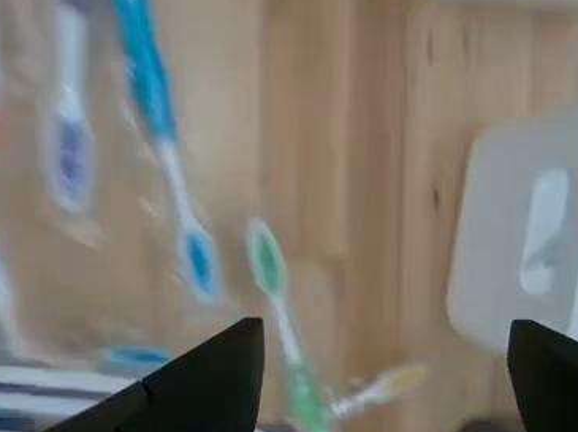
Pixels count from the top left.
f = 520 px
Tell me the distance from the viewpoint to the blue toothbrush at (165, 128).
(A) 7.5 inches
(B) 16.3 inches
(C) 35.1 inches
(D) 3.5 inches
(A) 7.5 inches
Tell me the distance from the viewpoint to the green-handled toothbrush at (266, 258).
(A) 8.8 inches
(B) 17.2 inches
(A) 8.8 inches
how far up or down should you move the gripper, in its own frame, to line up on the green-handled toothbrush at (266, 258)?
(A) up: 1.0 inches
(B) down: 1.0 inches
(B) down: 1.0 inches
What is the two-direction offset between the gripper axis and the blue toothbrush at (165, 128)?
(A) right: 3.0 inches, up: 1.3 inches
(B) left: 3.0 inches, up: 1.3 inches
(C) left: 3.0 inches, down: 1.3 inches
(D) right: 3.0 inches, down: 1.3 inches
(B) left: 3.0 inches, up: 1.3 inches
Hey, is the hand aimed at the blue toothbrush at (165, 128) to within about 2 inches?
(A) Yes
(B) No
(B) No
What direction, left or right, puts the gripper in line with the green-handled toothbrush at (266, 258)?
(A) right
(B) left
(B) left
